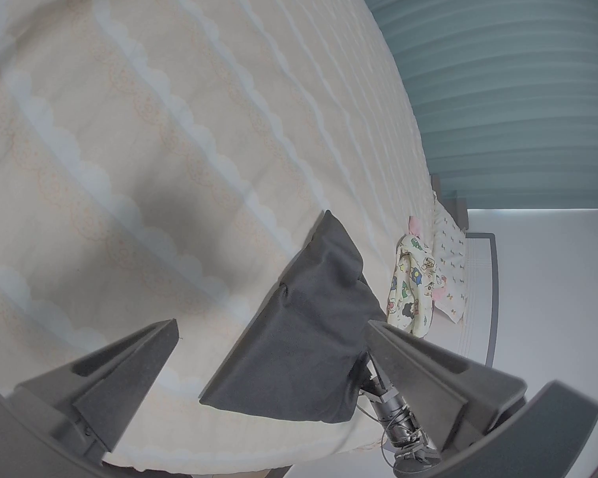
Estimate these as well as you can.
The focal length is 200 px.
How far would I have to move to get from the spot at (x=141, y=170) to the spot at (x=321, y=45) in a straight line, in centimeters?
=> 33.8 centimeters
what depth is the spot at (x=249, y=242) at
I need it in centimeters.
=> 16.9 centimeters
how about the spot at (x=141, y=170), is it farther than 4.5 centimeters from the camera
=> yes
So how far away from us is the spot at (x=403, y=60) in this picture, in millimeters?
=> 959 millimeters
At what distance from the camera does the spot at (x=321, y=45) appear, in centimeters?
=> 25.0 centimeters
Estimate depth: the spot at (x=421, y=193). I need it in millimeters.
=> 866 millimeters
